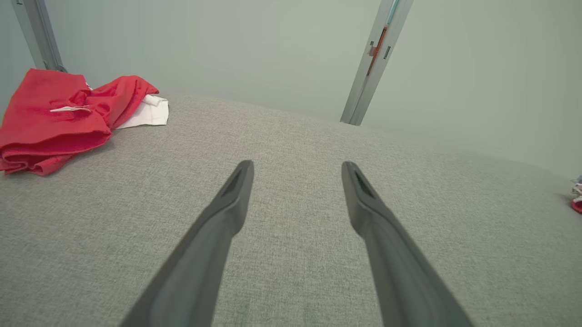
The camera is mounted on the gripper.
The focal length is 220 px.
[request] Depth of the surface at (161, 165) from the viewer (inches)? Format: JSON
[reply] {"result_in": 10.0}
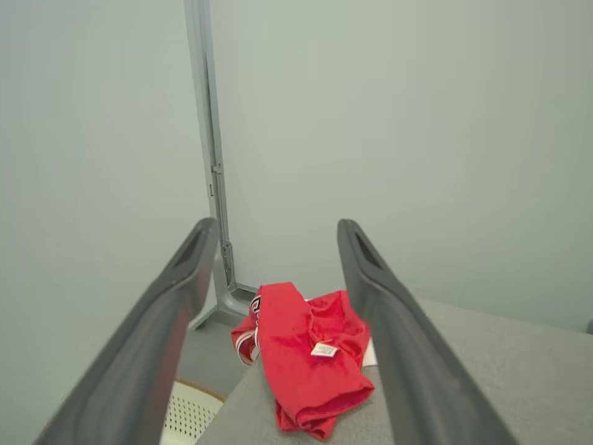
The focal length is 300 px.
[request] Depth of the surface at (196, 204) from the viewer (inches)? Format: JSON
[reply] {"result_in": 32.5}
